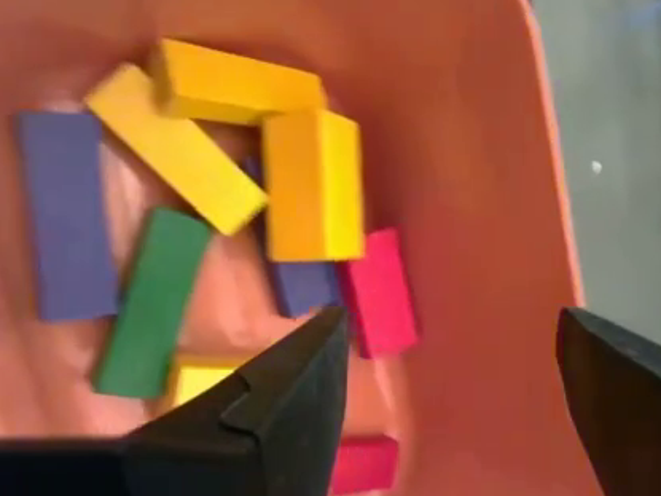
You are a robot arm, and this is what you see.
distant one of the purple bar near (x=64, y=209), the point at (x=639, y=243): The point at (x=639, y=243)
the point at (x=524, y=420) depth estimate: 22.5 cm
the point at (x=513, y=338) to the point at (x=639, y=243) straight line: 204.6 cm
